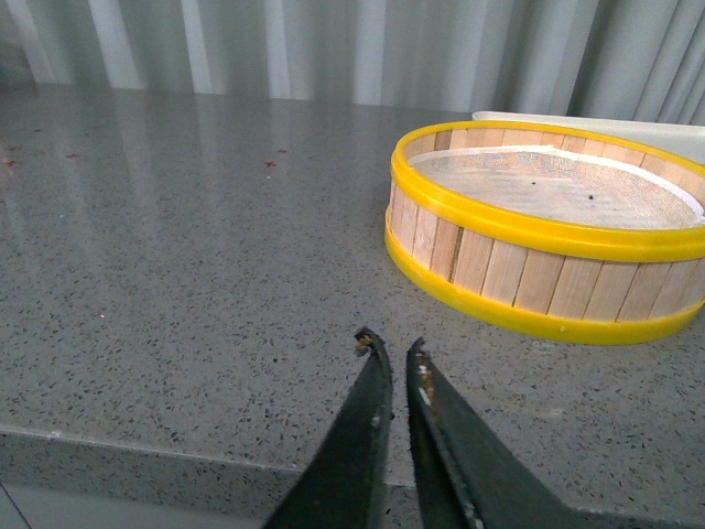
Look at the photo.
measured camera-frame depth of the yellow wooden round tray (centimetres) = 22
